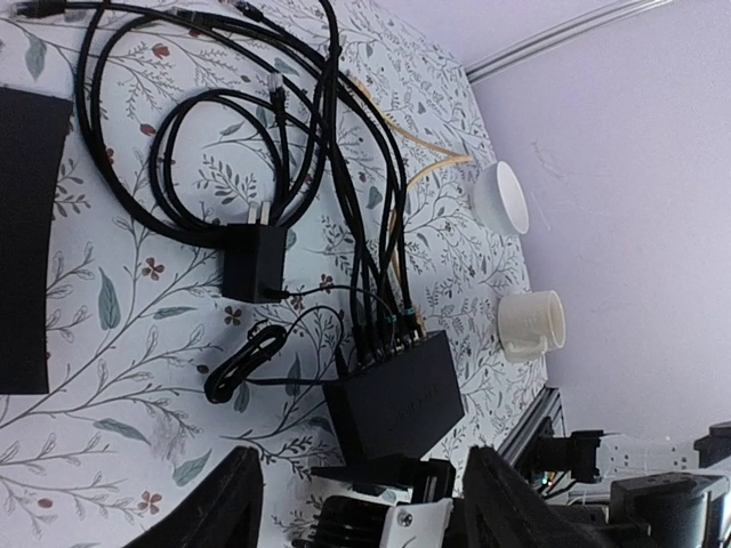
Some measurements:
A pointer held at the switch should indicate the adapter. Which way in the image does it aim horizontally, left or right? Format: JSON -> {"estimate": "left"}
Looking at this photo, which side of the plugs holds the adapter, right or left? Format: JSON -> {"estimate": "left"}
Assuming identical actual sizes, which would cover fewer pixels: the adapter or the plugs? Format: JSON -> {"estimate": "the plugs"}
Scanning this photo from bottom to top, which of the switch or the adapter do you reach last? Format: JSON -> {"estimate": "the adapter"}
First claim: the adapter is nearer the camera than the plugs. Second claim: the plugs is nearer the camera than the adapter. Which is true, the first claim or the second claim? Format: JSON -> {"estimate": "the first claim"}
